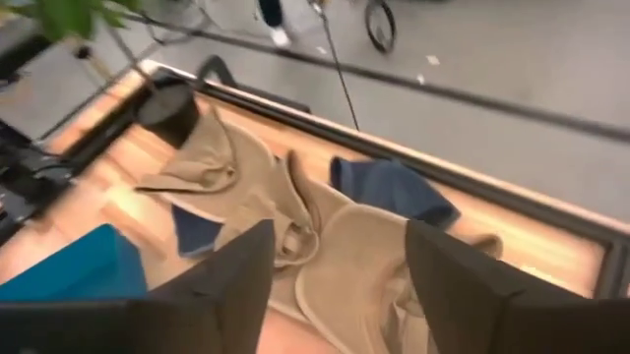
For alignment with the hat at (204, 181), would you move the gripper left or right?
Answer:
Pretty sure it's left.
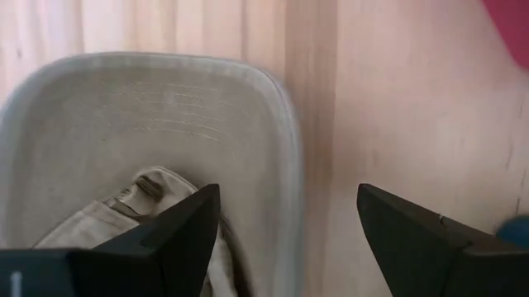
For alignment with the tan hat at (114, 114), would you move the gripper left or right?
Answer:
Pretty sure it's left.
